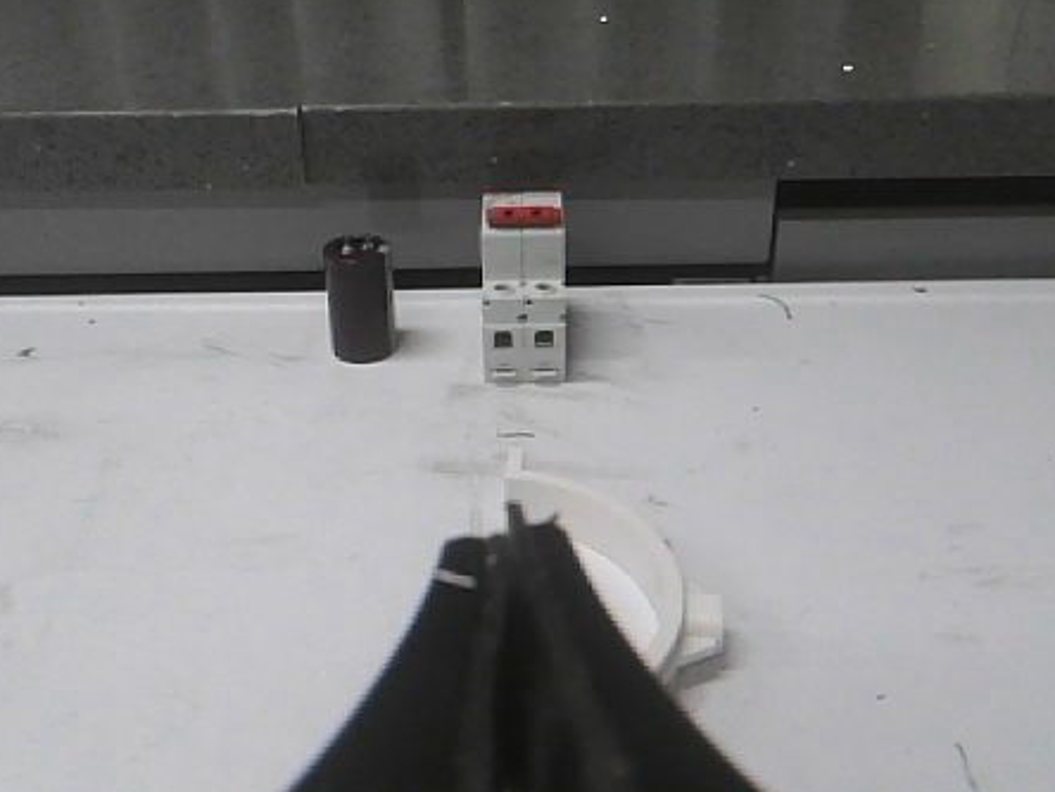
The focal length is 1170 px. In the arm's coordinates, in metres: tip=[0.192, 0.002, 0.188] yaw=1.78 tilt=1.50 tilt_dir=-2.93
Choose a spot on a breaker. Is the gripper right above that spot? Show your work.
Breaker: pixel (521, 222)
Where the gripper would land: below the picture
Offset right in the picture ~ 0.003 m
Offset up in the picture ~ 0.364 m
Picture right, in the arm's axes = (cos(yaw), sin(yaw)) = (cos(1.78), sin(1.78)) = (-0.208, 0.978)
Picture up, in the arm's axes = (-sin(yaw), cos(yaw)) = (-0.978, -0.208)
Move = offset right * picture right + offset up * picture up = 0.003 * (-0.208, 0.978) + 0.364 * (-0.978, -0.208) = (-0.357, -0.073) m
Goal = tip + move = (0.192, 0.002) + (-0.357, -0.073) = (-0.165, -0.071) m
Length of the move = sqrt((-0.357)**2 + (-0.073)**2) = 0.364 m
Lined up (within 0.02 m)? 0.364 >= 0.02, so no
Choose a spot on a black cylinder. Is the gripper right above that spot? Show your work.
Black cylinder: pixel (357, 262)
Where the gripper would land: below the picture
Offset right in the picture ~ -0.068 m
Offset up in the picture ~ 0.371 m
Picture right, in the arm's axes = (cos(yaw), sin(yaw)) = (cos(1.78), sin(1.78)) = (-0.208, 0.978)
Picture up, in the arm's axes = (-sin(yaw), cos(yaw)) = (-0.978, -0.208)
Move = offset right * picture right + offset up * picture up = -0.068 * (-0.208, 0.978) + 0.371 * (-0.978, -0.208) = (-0.349, -0.144) m
Goal = tip + move = (0.192, 0.002) + (-0.349, -0.144) = (-0.157, -0.142) m
Length of the move = sqrt((-0.349)**2 + (-0.144)**2) = 0.378 m
Lined up (within 0.02 m)? 0.378 >= 0.02, so no
